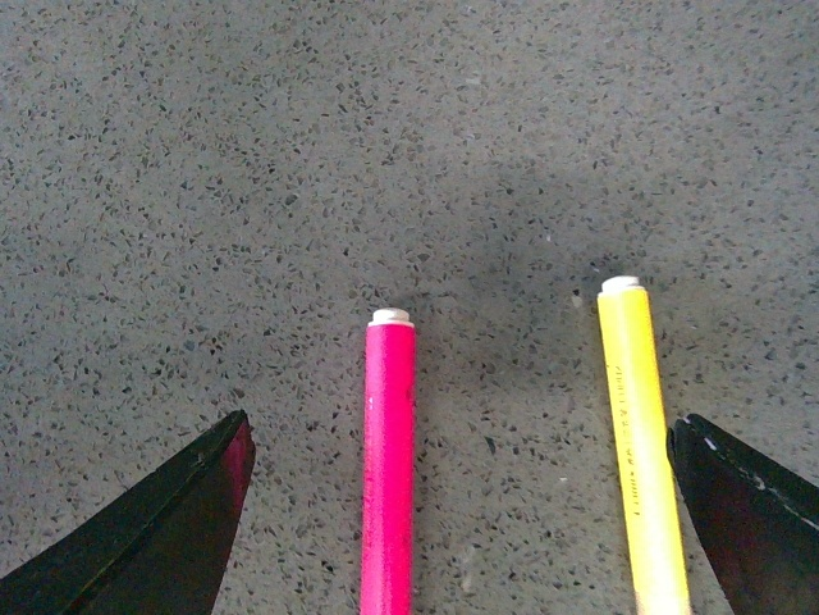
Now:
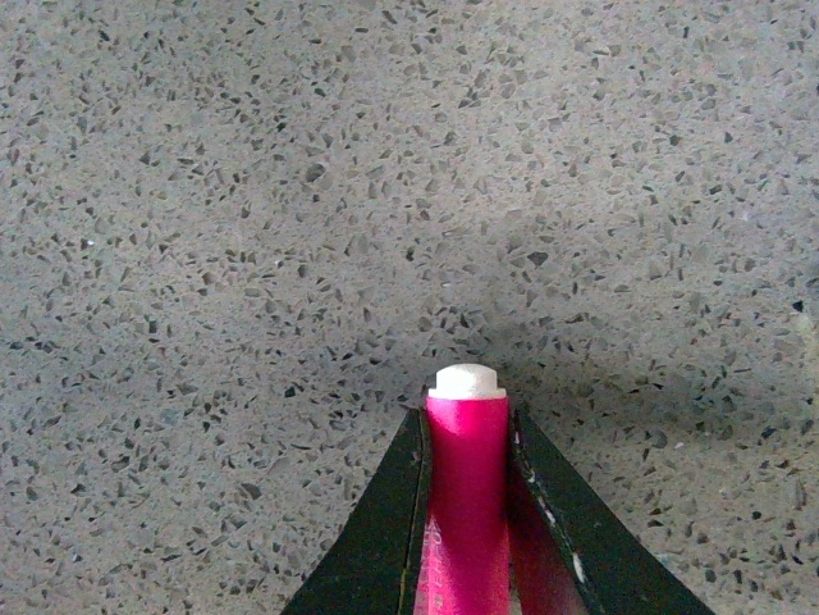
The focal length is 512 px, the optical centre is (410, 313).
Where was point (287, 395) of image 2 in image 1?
[264, 334]
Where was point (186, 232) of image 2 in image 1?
[207, 231]
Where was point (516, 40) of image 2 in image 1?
[419, 127]
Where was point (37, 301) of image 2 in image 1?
[107, 270]
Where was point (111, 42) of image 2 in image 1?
[168, 112]
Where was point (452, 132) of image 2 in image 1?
[377, 180]
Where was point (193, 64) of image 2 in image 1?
[219, 129]
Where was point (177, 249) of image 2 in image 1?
[201, 241]
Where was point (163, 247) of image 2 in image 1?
[192, 240]
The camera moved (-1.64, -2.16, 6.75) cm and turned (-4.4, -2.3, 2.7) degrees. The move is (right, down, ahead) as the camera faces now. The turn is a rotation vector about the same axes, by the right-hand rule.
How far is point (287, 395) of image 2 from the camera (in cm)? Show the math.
Match in image 1: (264, 334)
Lens distortion: small
With the camera's turn undone = (264, 334) rotated by (4.4, 2.3, -2.7) degrees = (286, 301)
Shift in y = 301 - 395 = -94 px
Pixels from centre = 301 - 313 = -12 px
Depth = (focal length * move down - pixels from centre * move ahead) / shift = (512 * (-2.16) - (-12) * 6.75) / (-94) = (-1105.92 - (-81)) / (-94) = -1024.92 / (-94) = 10.9 cm
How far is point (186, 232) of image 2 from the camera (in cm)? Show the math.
Match in image 1: (207, 231)
Lens distortion: small
With the camera's turn undone = (207, 231) rotated by (4.4, 2.3, -2.7) degrees = (223, 201)
Shift in x = 223 - 186 = 37 px
Pixels from centre = 223 - 410 = -187 px
Depth = (focal length * move right - pixels from centre * move ahead) / shift = (512 * (-1.64) - (-187) * 6.75) / 37 = (-839.68 - (-1262.25)) / 37 = 422.57 / 37 = 11.4 cm
